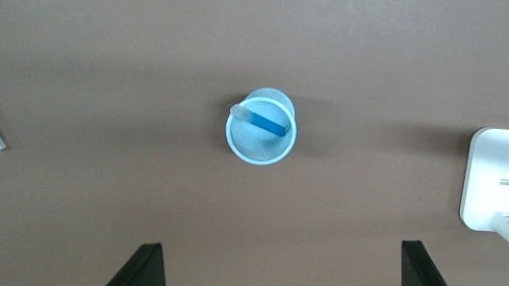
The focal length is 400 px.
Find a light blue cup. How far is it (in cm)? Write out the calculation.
Location: (259, 147)
Edge pixels: (261, 88), (261, 164)
Span in the image = 164 − 88 = 76 px
True span ≈ 10.7 cm
Distance from the camera = focal length × true span ÷ span in the image = 400 × 10.7 ÷ 76 = 56.3 cm
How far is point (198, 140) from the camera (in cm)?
60.9
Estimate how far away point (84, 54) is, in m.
0.580
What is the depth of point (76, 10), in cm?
56.9
